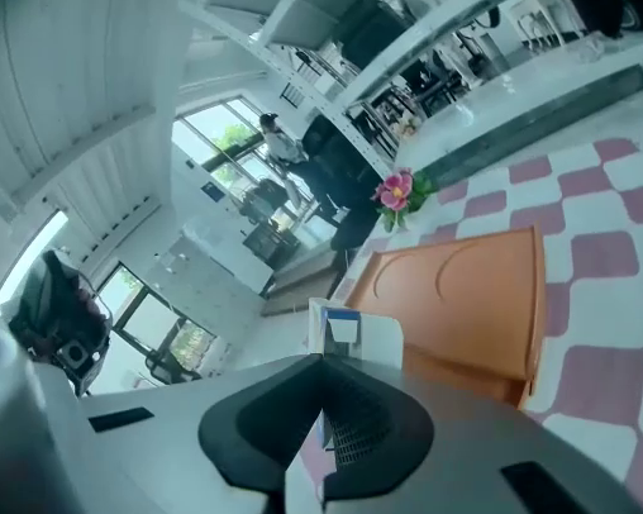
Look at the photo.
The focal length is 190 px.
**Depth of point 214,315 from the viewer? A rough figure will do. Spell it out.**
two hundred sixty-six centimetres

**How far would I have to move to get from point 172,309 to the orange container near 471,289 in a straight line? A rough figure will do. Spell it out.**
three hundred eighty centimetres

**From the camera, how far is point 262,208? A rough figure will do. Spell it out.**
three hundred ninety-four centimetres

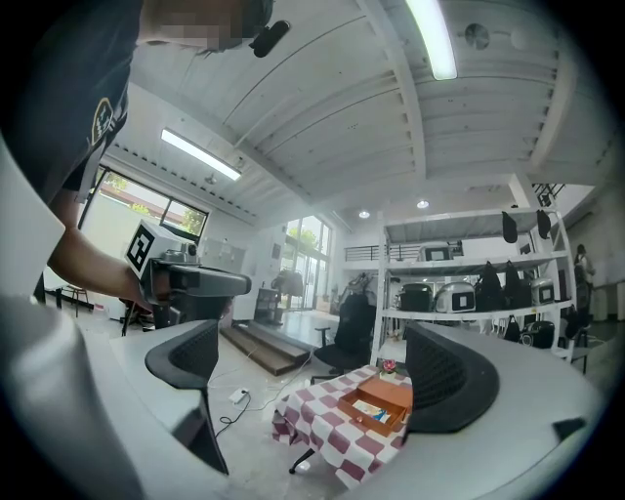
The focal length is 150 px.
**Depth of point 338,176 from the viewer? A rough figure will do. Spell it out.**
two hundred seventeen centimetres

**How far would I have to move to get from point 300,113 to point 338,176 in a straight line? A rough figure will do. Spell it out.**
one hundred ten centimetres

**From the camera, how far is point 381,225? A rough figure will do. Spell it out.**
one hundred thirty-seven centimetres

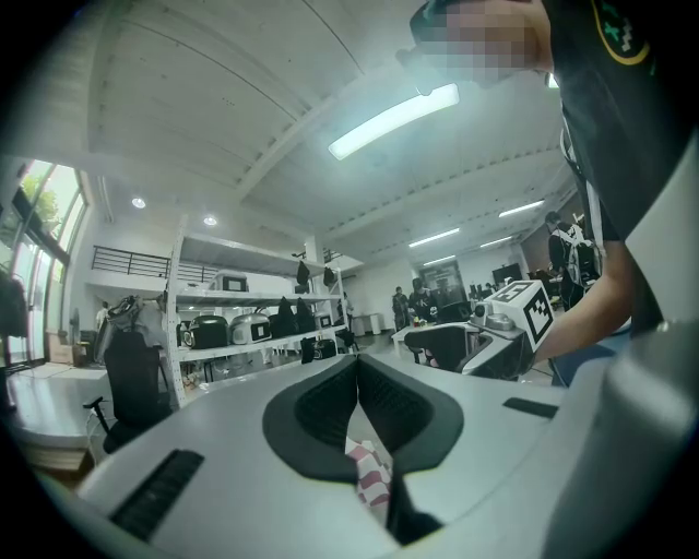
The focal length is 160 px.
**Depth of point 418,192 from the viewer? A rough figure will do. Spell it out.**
two hundred fifty centimetres

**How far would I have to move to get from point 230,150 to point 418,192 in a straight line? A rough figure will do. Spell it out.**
two hundred seventy-one centimetres

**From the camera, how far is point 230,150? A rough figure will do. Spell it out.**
one hundred twenty-three centimetres

